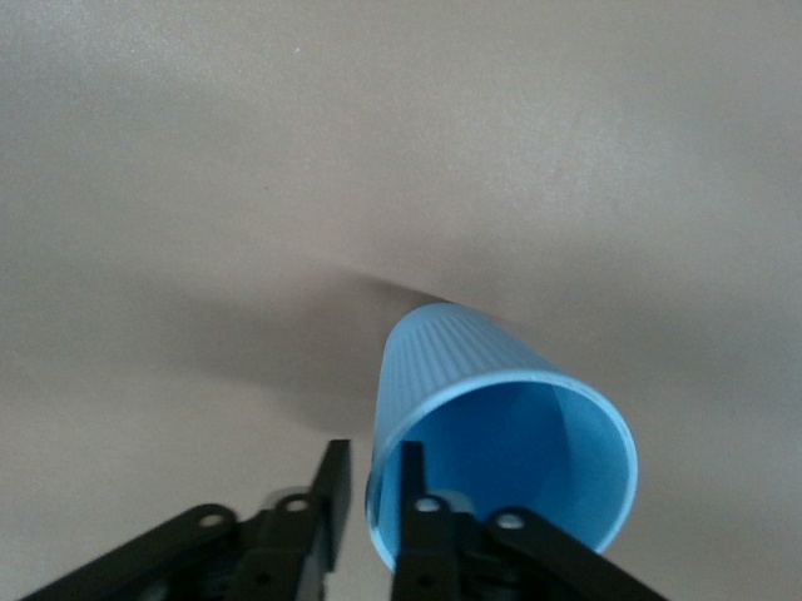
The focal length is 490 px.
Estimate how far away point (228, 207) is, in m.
0.205
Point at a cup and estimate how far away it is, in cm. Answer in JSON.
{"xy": [514, 432], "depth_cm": 20.4}
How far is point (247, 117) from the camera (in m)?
0.196
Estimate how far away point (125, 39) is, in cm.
18.3
